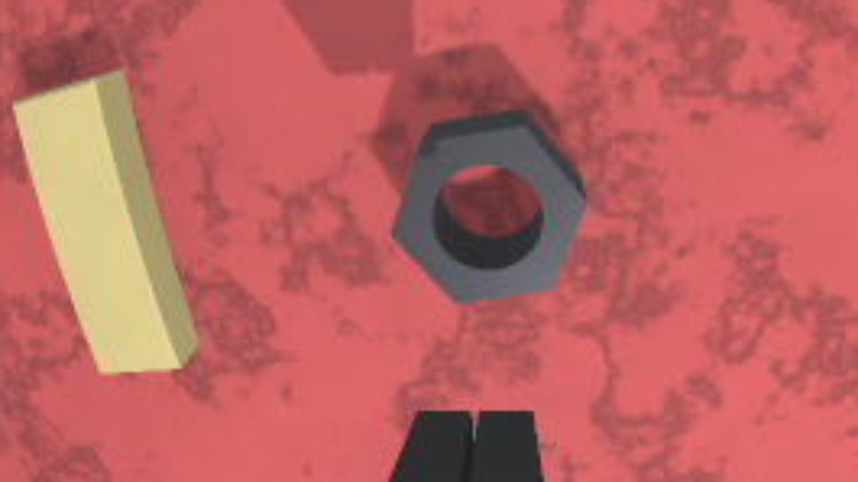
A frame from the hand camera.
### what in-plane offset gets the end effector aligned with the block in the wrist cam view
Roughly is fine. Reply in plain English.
Translate 4 inches to the left and 1 inch up.

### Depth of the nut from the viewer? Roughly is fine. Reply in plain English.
It's about 7 inches away.

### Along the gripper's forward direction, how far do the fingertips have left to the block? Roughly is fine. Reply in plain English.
About 2 inches along the axis.

